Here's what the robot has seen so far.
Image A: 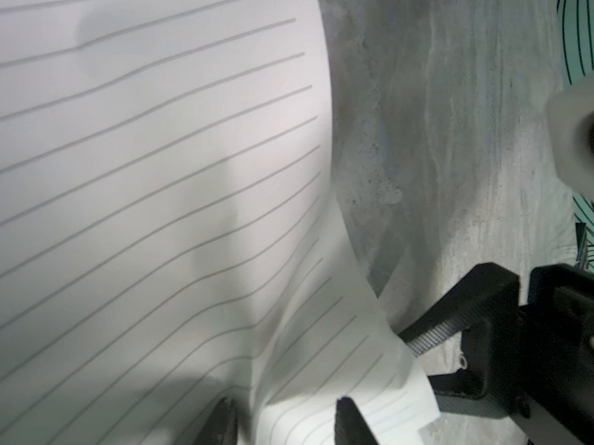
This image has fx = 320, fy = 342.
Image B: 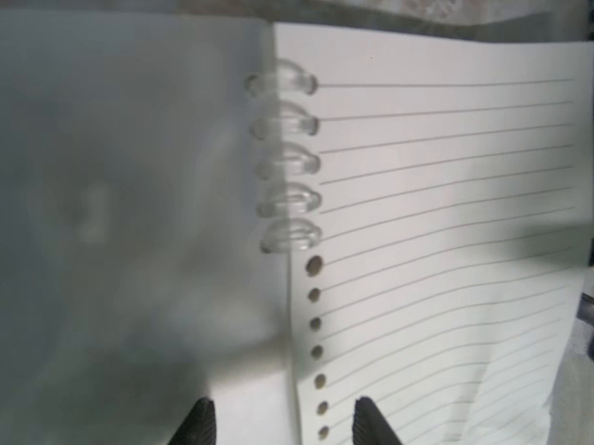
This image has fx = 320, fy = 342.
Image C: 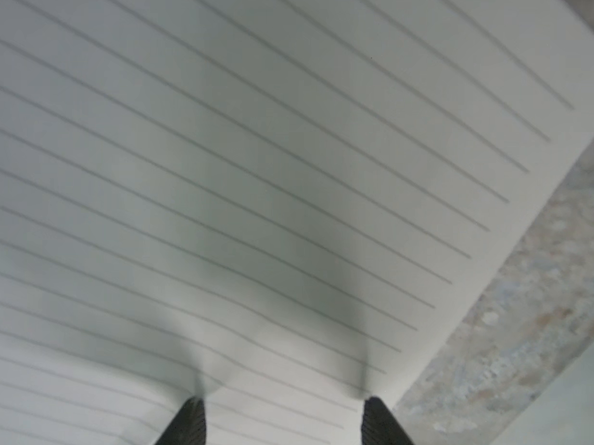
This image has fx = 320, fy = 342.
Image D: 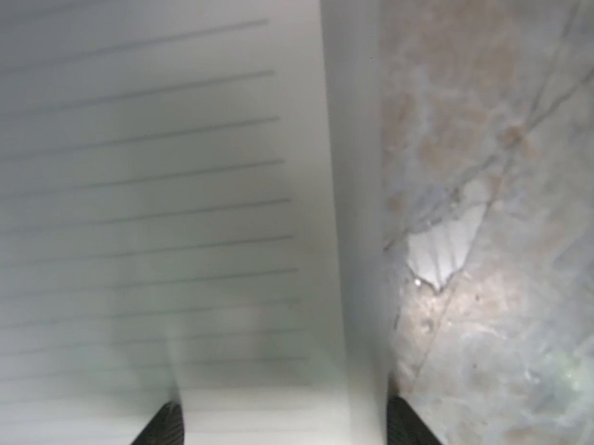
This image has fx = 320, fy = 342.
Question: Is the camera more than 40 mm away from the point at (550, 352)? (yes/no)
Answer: Yes

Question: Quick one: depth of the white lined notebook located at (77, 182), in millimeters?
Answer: 78 mm or so.

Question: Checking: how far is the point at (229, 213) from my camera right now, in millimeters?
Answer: Roughly 81 mm from the viewpoint.

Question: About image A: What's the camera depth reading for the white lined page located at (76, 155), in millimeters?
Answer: I'd say 67 mm.

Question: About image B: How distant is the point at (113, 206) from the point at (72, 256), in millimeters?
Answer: roughly 15 mm

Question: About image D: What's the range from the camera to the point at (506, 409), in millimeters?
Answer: I'd say 98 mm.

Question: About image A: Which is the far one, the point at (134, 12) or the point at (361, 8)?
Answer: The more distant is the point at (361, 8).

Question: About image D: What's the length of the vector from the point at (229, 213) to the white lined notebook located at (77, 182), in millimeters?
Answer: 38 mm or so.

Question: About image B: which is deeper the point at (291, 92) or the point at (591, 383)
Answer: The point at (591, 383) is the more distant one.

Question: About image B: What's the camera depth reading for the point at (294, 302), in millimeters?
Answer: 109 mm from the camera.

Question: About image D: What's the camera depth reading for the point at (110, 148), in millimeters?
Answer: It's roughly 75 mm from the lens.

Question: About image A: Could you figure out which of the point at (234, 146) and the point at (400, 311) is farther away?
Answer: The point at (400, 311) sits farther back.

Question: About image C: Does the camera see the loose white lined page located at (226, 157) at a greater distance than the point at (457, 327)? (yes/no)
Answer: No

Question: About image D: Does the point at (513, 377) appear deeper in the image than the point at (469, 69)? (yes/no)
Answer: Yes

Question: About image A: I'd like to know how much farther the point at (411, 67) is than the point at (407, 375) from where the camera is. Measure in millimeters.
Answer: Roughly 28 mm.

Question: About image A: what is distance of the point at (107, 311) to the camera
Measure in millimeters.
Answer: About 74 mm from the camera.

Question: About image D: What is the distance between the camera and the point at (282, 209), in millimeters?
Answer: It's roughly 80 mm from the lens.

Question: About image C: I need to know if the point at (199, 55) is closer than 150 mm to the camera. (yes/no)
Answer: Yes

